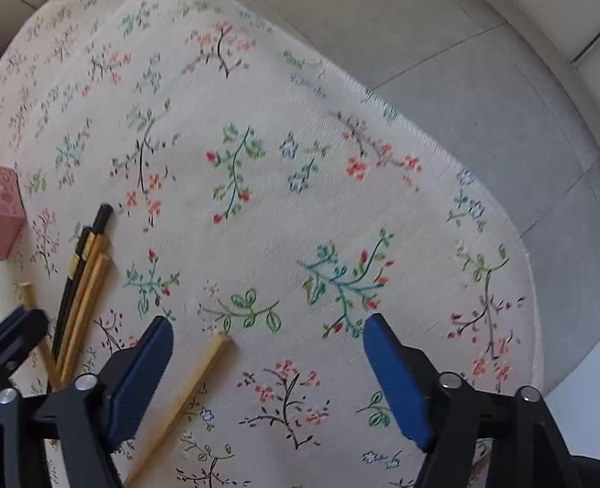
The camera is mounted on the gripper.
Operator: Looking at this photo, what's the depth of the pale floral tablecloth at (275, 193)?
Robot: Its depth is about 15.1cm.
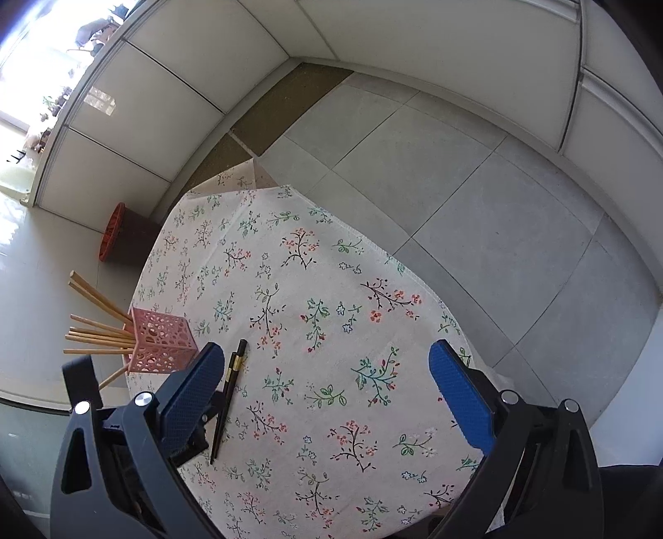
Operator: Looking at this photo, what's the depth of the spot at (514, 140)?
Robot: Its depth is about 41.6cm.
